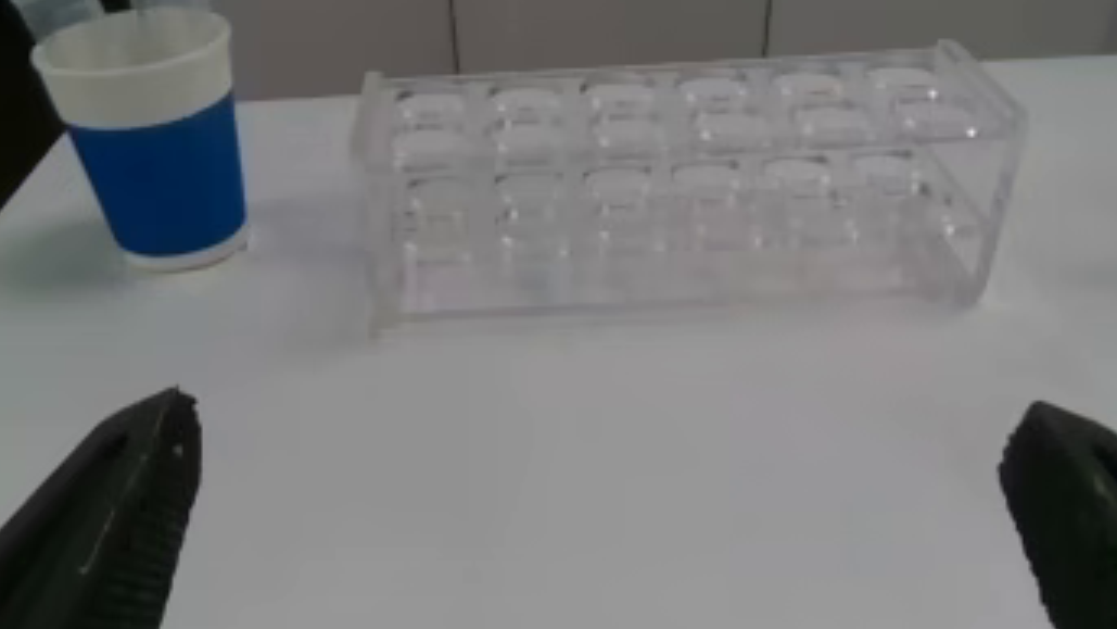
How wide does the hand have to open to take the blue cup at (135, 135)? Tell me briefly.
roughly 0.063 m
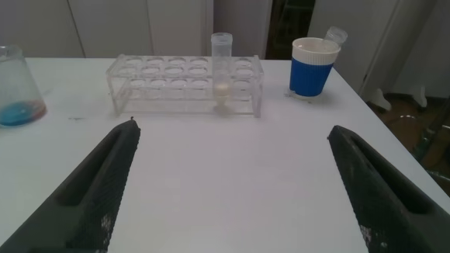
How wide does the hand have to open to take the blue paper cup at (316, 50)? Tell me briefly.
roughly 0.063 m
